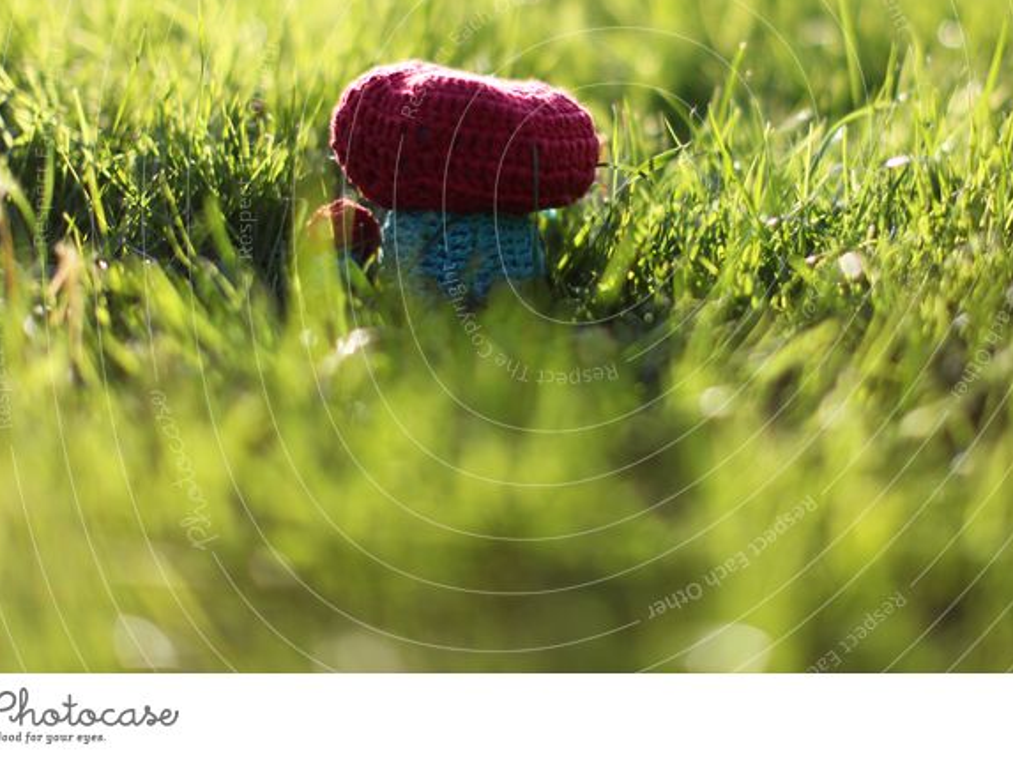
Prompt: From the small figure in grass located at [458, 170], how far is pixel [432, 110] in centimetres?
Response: 1.7 centimeters

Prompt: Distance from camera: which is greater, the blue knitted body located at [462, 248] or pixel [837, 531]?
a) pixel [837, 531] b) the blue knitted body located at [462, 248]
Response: b

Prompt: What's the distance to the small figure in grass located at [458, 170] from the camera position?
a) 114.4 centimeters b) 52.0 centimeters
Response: b

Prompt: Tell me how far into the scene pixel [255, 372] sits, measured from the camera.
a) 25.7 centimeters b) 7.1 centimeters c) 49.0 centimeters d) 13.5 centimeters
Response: c

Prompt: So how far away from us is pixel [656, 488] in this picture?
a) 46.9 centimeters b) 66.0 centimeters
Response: a

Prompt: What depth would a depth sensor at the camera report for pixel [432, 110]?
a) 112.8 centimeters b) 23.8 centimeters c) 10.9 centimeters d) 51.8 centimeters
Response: d

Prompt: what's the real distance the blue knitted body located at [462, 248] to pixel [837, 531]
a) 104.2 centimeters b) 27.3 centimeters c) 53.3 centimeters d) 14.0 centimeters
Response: d

